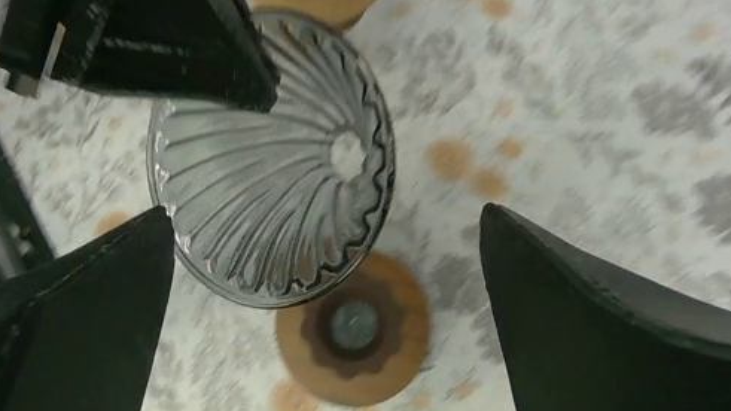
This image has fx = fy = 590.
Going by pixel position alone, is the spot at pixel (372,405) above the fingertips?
no
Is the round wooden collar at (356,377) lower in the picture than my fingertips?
yes
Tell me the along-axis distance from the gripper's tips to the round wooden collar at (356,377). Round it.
4 cm
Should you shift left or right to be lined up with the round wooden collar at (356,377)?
right
